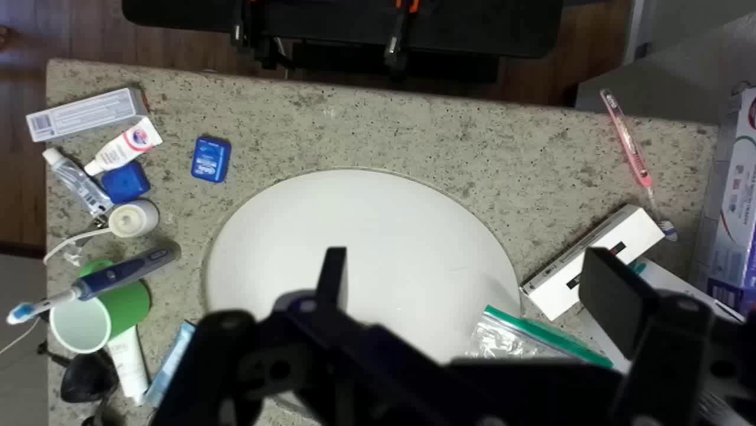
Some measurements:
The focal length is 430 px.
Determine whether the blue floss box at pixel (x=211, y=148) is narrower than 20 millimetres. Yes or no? no
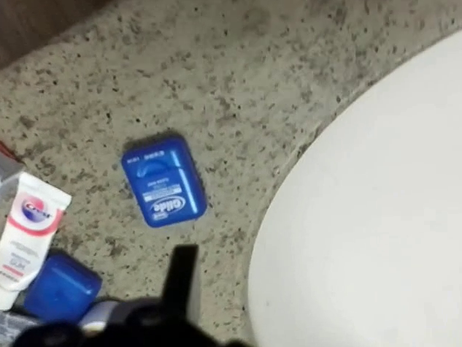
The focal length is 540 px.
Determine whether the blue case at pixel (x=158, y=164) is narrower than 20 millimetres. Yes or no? no
